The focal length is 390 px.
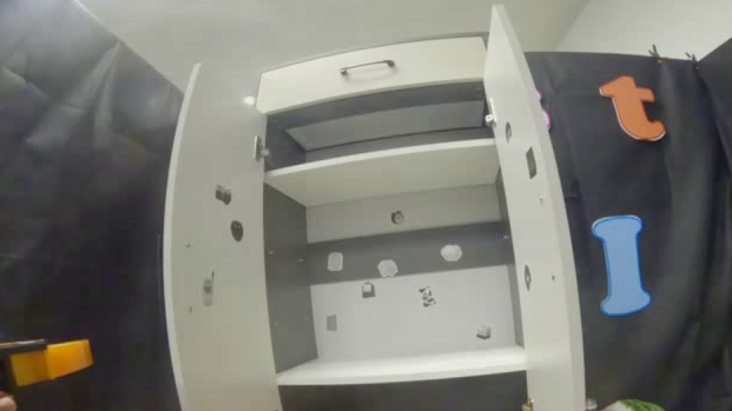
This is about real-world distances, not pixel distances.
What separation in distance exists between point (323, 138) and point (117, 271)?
0.61 meters

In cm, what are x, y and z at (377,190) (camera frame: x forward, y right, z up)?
(91.0, 2.7, 4.2)

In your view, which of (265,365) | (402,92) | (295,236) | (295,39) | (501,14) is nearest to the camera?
(501,14)

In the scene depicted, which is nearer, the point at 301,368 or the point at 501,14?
the point at 501,14

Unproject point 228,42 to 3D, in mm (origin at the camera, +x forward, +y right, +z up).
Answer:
(2006, -860, 1155)

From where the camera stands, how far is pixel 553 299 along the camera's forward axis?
375 mm

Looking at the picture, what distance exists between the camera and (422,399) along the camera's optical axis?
818mm

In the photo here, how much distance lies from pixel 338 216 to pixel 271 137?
30.7 cm

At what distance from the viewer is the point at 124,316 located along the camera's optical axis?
72.2 cm

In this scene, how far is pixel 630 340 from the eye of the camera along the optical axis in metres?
0.77

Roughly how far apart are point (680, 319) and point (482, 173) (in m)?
0.72

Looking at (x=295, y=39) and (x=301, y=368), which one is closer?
(x=301, y=368)

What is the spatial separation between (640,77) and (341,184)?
103.1cm

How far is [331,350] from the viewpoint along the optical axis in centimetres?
90.7

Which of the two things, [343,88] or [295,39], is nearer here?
[343,88]

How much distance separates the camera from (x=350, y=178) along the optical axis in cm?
81.5

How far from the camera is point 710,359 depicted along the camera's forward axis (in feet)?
2.17

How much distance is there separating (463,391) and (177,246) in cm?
75.4

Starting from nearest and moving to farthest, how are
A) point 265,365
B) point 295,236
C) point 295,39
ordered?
point 265,365, point 295,236, point 295,39

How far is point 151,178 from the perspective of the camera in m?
0.89

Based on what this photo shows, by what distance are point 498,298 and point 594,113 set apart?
0.70m

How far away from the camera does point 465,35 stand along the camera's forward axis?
2.489 feet

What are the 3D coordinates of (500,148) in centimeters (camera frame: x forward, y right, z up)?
(63.0, 22.9, 12.0)
